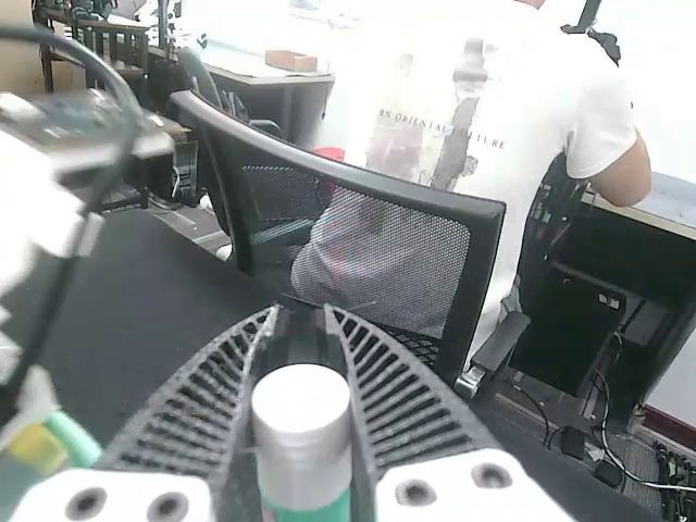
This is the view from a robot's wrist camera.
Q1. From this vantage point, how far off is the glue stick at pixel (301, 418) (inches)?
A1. ~4.0 inches

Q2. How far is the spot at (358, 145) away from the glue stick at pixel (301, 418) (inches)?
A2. ~26.8 inches

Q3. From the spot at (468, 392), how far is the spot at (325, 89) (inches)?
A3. ~79.2 inches

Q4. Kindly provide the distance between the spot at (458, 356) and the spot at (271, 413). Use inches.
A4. ~23.1 inches

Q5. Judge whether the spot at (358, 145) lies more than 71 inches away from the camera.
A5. no

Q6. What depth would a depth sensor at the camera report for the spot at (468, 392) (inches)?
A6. ~26.6 inches

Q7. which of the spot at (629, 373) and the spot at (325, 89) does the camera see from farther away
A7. the spot at (325, 89)

